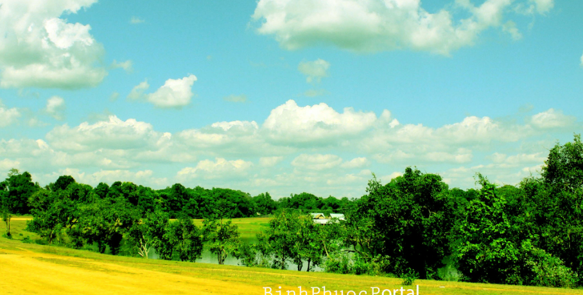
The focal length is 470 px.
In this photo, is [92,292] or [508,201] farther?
[508,201]

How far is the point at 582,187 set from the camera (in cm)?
4122

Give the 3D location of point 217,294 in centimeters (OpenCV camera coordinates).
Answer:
(-351, 696, 2172)

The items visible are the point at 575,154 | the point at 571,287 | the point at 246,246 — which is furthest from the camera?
the point at 246,246

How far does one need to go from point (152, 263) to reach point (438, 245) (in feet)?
77.9

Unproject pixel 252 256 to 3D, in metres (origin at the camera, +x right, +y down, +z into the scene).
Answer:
(-4.42, 12.36, 52.17)

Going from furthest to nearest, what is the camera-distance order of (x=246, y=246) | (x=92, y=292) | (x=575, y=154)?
(x=246, y=246), (x=575, y=154), (x=92, y=292)

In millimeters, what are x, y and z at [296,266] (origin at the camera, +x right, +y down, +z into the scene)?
(507, 14431, 56345)

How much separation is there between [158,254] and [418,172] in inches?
1361

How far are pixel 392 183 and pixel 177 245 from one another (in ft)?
88.0

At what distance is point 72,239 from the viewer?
57.6 metres

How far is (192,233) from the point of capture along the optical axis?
5399 centimetres

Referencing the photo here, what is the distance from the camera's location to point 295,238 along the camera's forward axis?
5059 cm

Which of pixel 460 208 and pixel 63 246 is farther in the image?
pixel 63 246

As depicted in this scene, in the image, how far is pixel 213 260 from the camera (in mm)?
61590

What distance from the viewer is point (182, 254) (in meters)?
54.3

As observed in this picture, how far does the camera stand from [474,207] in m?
36.7

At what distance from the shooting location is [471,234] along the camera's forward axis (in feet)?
121

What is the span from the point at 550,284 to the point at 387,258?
12.1m

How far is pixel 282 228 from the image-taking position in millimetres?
51024

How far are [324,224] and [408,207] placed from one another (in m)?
14.6

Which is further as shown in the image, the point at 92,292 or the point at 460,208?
the point at 460,208

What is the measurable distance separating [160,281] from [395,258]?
884 inches
